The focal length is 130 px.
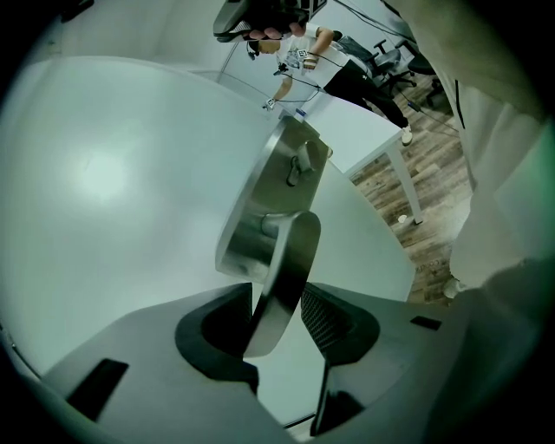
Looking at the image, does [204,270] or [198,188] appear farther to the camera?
[198,188]

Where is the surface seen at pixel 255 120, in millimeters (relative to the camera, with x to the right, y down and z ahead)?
(-212, -917, 1026)

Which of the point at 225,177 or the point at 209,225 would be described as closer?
the point at 209,225

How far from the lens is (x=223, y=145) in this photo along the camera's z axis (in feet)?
2.17

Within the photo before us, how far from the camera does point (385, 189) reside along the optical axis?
0.91 m

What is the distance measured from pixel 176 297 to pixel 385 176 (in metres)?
1.52

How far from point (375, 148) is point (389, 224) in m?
0.74

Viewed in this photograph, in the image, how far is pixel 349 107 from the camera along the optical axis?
0.56 m

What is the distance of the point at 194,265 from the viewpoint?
0.37 meters

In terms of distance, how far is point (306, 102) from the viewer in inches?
60.36

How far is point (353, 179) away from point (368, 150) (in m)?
1.04

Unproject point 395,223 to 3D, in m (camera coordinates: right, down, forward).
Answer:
(0.846, 0.019, 0.762)

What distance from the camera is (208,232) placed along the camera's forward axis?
1.438 feet

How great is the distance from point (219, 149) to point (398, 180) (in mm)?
1308

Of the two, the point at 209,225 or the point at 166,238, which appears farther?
the point at 209,225

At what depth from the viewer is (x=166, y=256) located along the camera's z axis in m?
0.32

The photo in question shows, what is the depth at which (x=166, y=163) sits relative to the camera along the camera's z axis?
16.87 inches
